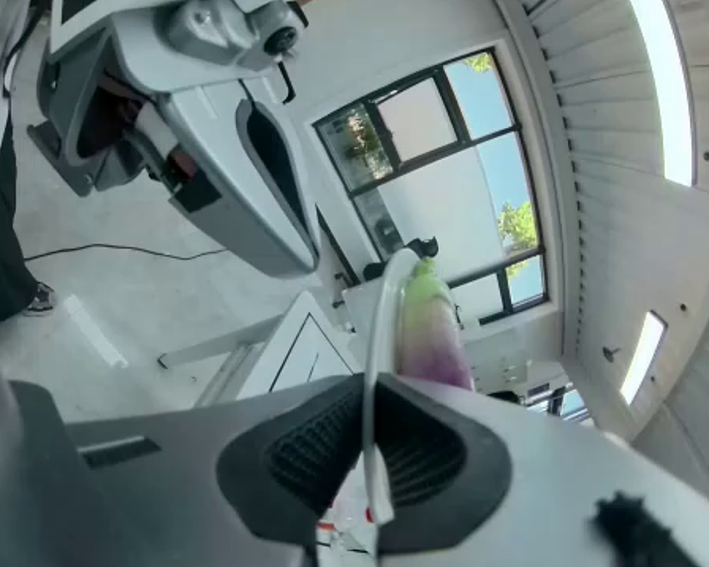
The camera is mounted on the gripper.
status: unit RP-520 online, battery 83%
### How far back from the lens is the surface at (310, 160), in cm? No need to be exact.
237 cm

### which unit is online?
RP-520

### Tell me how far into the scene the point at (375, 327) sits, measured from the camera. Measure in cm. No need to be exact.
12 cm

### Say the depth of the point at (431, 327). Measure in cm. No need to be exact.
13 cm

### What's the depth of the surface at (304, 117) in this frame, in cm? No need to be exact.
213 cm

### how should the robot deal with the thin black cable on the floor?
steer clear, don't snag it

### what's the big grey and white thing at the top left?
It looks like another robot arm with a gripper.

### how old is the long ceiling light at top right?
Can't tell its age from a photo.

